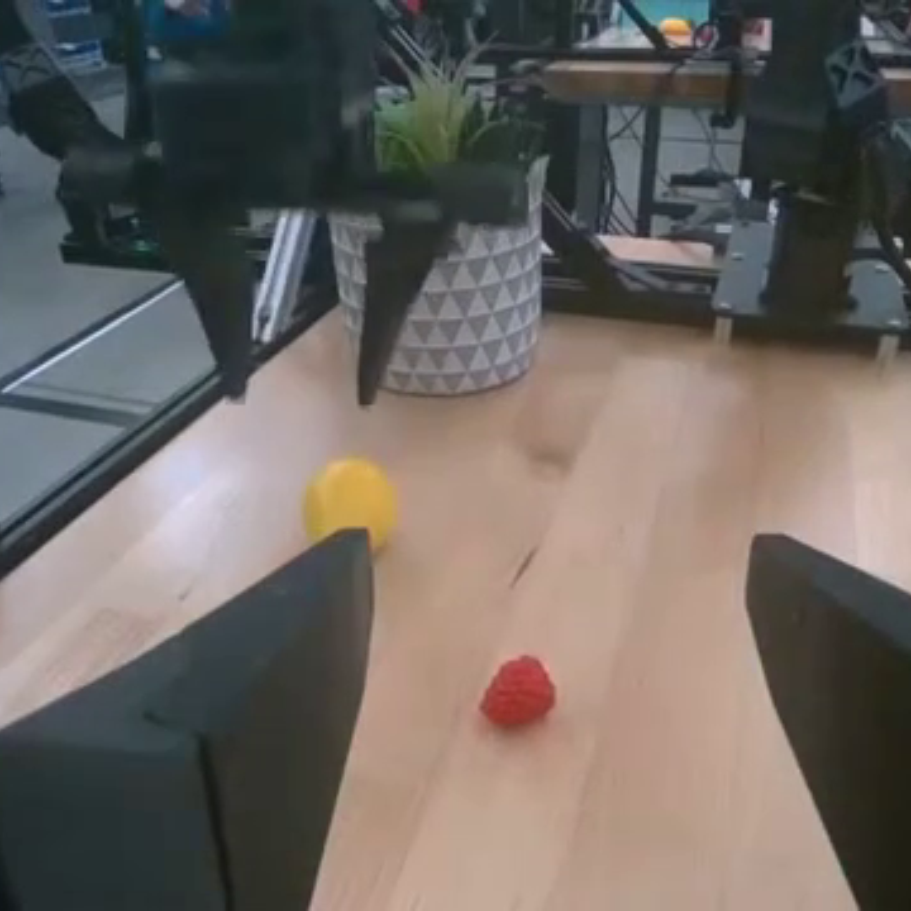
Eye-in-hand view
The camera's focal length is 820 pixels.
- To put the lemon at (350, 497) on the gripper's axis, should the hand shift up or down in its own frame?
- Down
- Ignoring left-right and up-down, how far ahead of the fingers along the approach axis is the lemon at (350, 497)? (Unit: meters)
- 0.238 meters
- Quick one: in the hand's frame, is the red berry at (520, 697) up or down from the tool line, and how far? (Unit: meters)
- Down 0.132 meters
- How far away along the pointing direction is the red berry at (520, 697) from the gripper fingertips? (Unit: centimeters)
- 14.9 centimeters
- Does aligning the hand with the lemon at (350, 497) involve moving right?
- Nope
